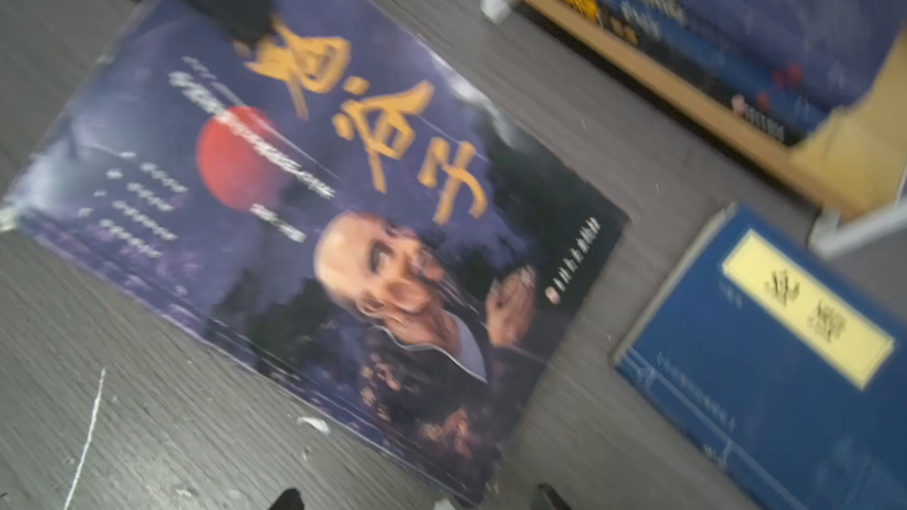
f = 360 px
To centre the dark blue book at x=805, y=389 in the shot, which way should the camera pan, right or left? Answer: right
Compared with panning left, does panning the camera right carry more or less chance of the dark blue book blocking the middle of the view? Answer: more
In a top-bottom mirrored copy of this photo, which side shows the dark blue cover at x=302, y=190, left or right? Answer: left
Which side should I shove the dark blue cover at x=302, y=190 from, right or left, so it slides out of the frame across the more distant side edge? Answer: left
